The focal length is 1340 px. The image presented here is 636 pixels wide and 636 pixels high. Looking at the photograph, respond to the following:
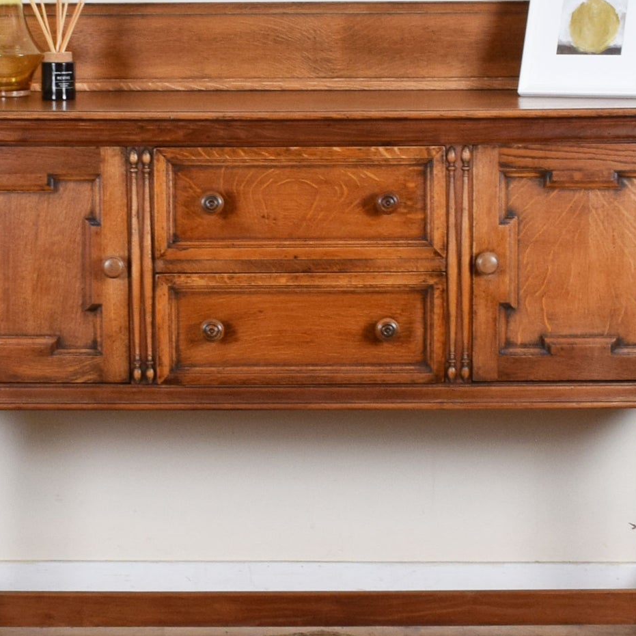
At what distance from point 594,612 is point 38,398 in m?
1.16

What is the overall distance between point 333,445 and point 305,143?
85 centimetres

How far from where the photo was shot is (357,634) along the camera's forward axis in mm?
2928

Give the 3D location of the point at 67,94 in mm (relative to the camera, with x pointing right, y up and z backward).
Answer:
(-499, 446, -2677)

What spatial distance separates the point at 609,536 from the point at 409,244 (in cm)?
101

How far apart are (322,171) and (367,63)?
526 mm

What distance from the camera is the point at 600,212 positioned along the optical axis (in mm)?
2477

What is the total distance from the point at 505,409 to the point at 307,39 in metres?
0.90

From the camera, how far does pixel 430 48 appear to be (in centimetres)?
290

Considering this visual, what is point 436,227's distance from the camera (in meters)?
2.47

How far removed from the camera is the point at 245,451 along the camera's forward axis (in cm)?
305

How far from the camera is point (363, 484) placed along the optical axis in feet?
10.0

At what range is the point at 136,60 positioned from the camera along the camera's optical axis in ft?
9.50

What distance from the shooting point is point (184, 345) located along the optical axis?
8.23 ft

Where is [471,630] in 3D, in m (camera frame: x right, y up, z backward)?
(0.34, -0.69, -2.95)

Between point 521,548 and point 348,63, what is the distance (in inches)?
45.9

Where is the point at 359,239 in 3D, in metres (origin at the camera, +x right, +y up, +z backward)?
(0.08, 0.14, -2.48)

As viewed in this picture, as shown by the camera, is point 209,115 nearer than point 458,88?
Yes

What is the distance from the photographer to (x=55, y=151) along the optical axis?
2.46 m

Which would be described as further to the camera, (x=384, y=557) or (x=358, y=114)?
(x=384, y=557)

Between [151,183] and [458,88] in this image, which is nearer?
[151,183]
